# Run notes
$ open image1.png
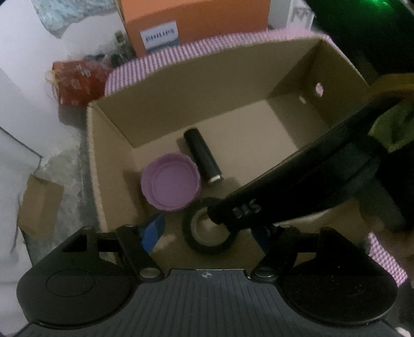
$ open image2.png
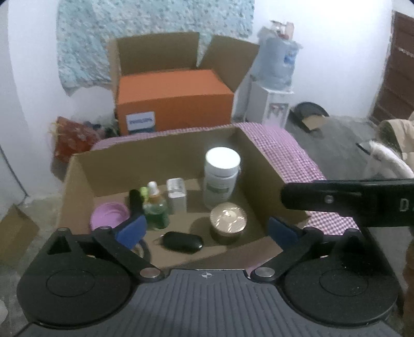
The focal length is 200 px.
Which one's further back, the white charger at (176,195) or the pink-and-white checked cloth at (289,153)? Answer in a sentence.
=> Of the white charger at (176,195) and the pink-and-white checked cloth at (289,153), the one sitting further away is the pink-and-white checked cloth.
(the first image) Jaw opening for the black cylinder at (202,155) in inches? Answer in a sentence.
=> A grasp on the black cylinder at (202,155) requires a jaw opening of about 0.9 inches.
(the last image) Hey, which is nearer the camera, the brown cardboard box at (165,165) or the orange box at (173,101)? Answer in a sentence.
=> For the brown cardboard box at (165,165) versus the orange box at (173,101), closer to the camera is the brown cardboard box.
